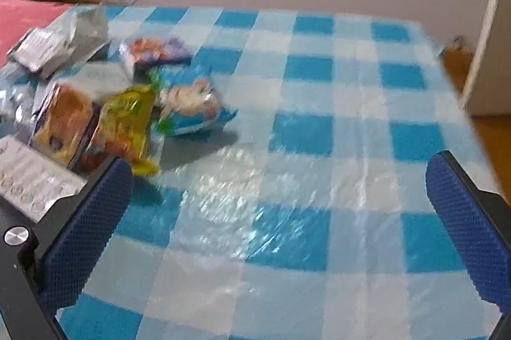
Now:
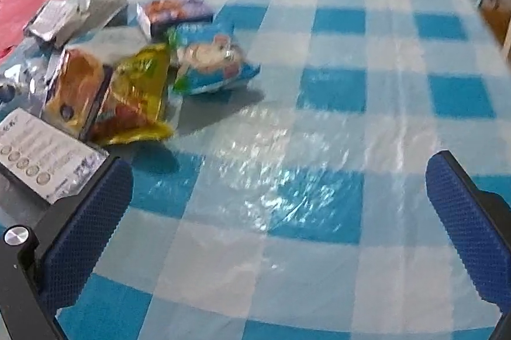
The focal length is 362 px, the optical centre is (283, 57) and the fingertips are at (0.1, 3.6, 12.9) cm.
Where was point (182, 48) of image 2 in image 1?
[165, 89]
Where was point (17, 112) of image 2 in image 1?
[7, 140]
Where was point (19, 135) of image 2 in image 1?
[10, 163]
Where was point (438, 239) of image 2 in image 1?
[397, 266]
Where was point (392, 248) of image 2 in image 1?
[355, 275]
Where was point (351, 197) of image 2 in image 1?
[318, 230]
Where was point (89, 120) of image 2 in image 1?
[77, 152]
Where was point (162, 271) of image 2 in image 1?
[151, 293]
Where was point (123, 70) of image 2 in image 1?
[110, 108]
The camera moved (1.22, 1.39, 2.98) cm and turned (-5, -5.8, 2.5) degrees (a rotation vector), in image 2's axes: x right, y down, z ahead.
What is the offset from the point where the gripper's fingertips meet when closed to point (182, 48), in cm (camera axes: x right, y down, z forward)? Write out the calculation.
In image 1: (165, 89)
Lens distortion: too large to triangulate
Depth by eye ≈ 30.9 cm
Right of the camera ≈ -8.8 cm
Down from the camera ≈ -0.8 cm
Offset = (right, down, depth) − fingertips = (-8.8, -0.8, 30.9) − (0.1, 3.6, 12.9) = (-8.9, -4.4, 18.0) cm
Between the fingers? no
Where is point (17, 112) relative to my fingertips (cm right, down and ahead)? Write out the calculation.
In image 1: (7, 140)
Lens distortion: too large to triangulate
Depth by eye ≈ 25.2 cm
Right of the camera ≈ -23.4 cm
Down from the camera ≈ 4.9 cm
Offset = (right, down, depth) − fingertips = (-23.4, 4.9, 25.2) − (0.1, 3.6, 12.9) = (-23.5, 1.3, 12.3) cm
Between the fingers? no
